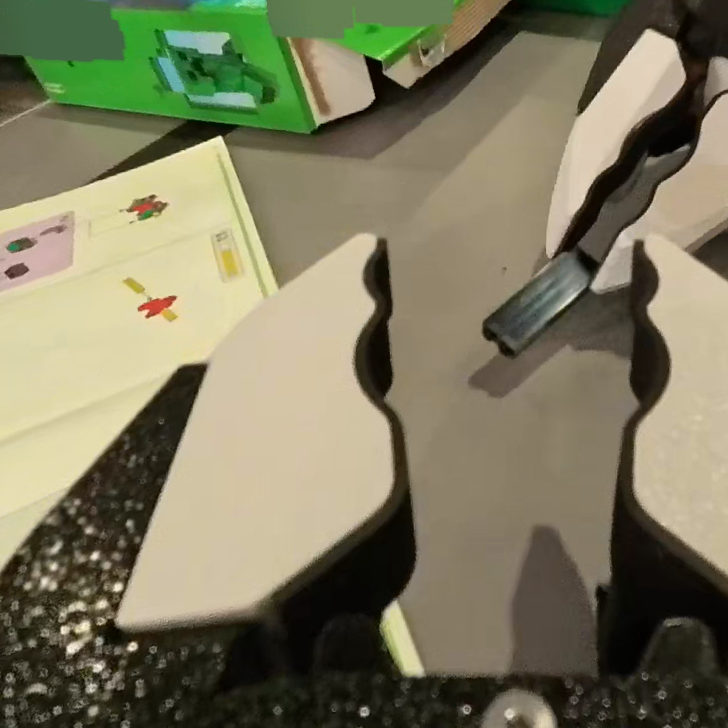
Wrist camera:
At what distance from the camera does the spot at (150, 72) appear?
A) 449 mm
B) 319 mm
A
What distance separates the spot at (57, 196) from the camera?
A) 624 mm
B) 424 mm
B
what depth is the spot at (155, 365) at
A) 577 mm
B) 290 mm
B
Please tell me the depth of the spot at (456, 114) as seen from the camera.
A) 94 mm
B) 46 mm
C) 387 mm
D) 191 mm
C
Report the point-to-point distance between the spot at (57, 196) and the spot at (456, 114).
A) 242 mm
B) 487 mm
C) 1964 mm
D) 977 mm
A
